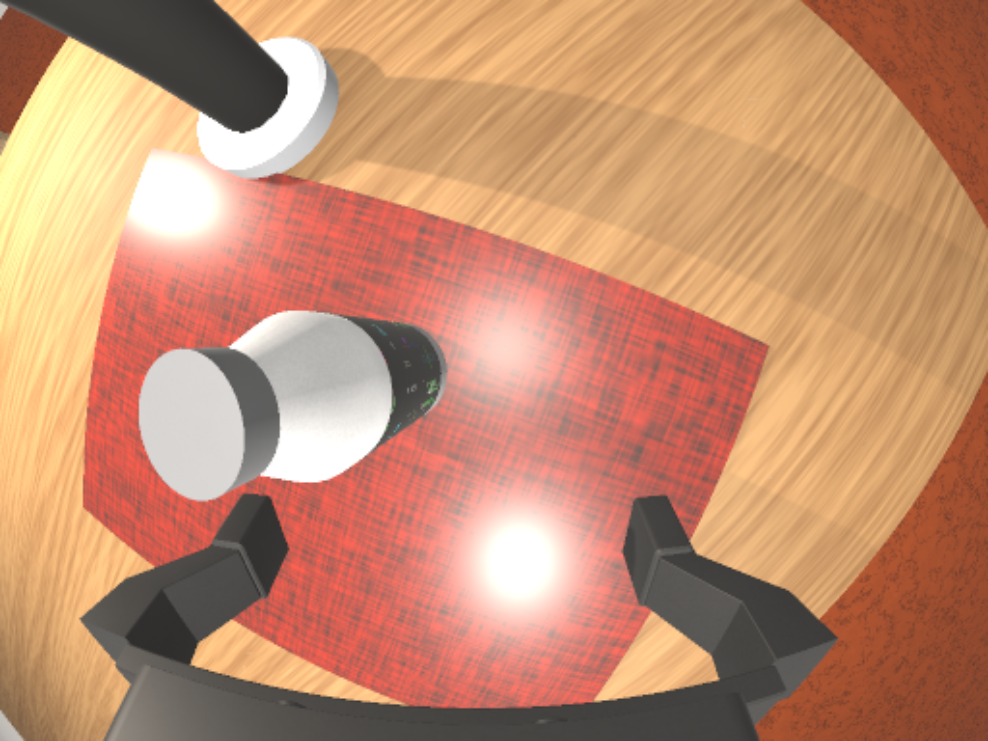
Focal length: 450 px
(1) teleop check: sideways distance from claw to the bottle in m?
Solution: Measured left/right from the fingertips, the bottle sits 0.030 meters left.
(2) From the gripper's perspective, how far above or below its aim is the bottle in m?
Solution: Measured in the wrist cam image, the bottle's vertical distance from the end effector's aim line is 0.029 meters up.
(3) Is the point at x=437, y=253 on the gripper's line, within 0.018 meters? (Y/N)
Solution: N
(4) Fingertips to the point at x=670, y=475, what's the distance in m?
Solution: From the end effector fingertips to the point at x=670, y=475 it is 0.155 meters.
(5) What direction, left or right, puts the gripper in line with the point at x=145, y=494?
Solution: Measured against the claw, the point at x=145, y=494 lies left.
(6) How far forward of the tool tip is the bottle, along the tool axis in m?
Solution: Only counting the approach direction, the bottle is forward of the fingertip plane by 0.013 meters.
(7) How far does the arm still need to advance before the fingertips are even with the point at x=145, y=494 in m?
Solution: The remaining forward travel before the fingers are even with the point at x=145, y=494 is 0.117 meters.
